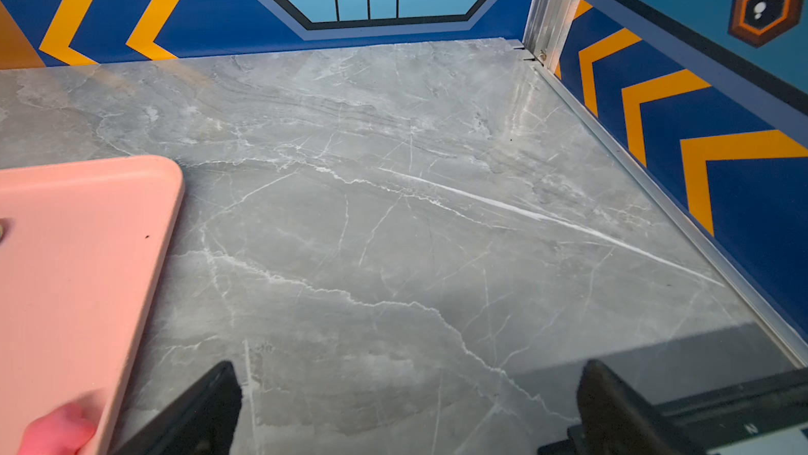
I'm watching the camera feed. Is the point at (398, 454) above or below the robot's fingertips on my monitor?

below

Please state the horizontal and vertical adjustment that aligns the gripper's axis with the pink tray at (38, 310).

left: 194mm; down: 48mm

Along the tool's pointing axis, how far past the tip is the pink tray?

68mm

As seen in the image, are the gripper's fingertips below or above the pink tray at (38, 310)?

below

